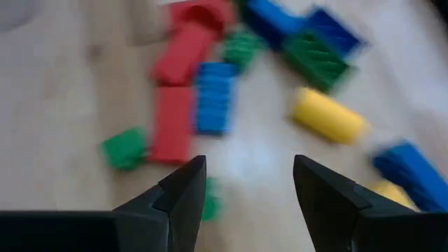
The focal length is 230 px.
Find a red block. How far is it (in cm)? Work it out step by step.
Position in the image: (176, 119)
Edge pixels: (169, 162), (175, 87)
Apparent size = √((175 − 169)² + (162 − 87)²) = 75 px
Physical size ≈ 6.1 cm
Depth = focal length × physical size ÷ apparent size = 230 × 6.1 ÷ 75 = 18.7 cm
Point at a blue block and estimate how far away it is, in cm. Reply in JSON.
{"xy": [213, 99], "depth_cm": 19.5}
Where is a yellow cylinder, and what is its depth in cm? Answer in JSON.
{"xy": [329, 115], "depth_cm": 19.6}
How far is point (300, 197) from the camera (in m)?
0.096
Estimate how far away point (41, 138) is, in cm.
19.4
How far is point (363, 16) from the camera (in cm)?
26.3
